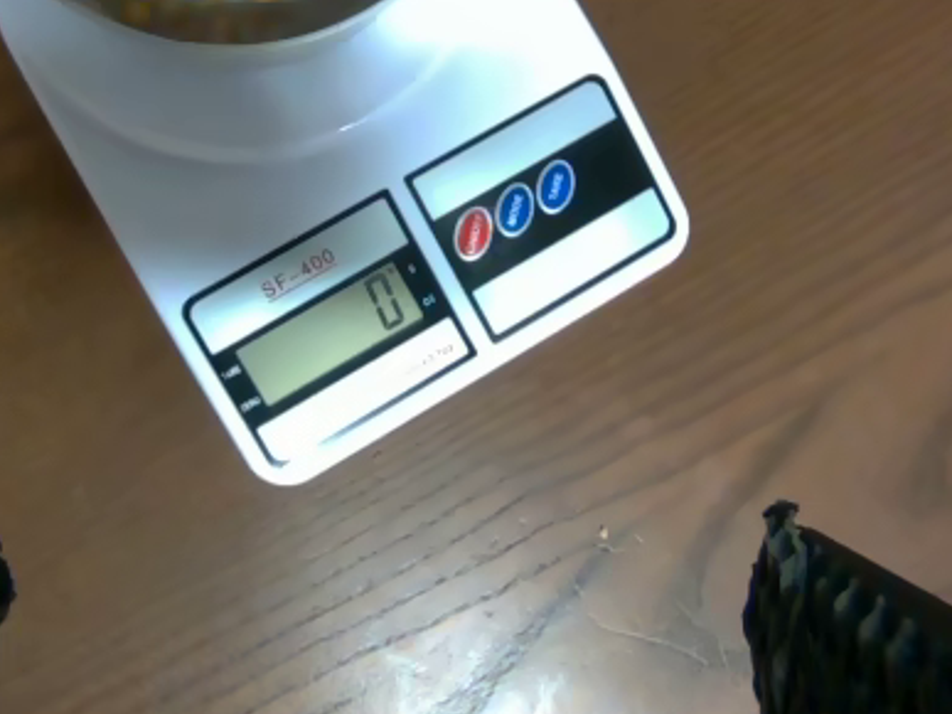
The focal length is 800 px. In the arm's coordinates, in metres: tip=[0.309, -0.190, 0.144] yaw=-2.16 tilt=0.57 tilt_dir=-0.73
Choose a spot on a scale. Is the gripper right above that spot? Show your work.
Scale: pixel (325, 166)
Going straight down, the gripper lands at: (334, 458)
Error right in the image ≈ -0.005 m
Error up in the image ≈ 0.082 m
Image right, in the arm's axes = (cos(yaw), sin(yaw)) = (cos(-2.16), sin(-2.16)) = (-0.556, -0.831)
Image up, in the arm's axes = (-sin(yaw), cos(yaw)) = (0.831, -0.556)
Move = error right * image right + error up * image up = -0.005 * (-0.556, -0.831) + 0.082 * (0.831, -0.556) = (0.071, -0.041) m
Target = tip + move = (0.309, -0.190) + (0.071, -0.041) = (0.380, -0.231) m
Distance to move = sqrt(0.071^2 + (-0.041)^2) = 0.082 m
Lined up (within 0.02 m)? 0.082 >= 0.02, so no
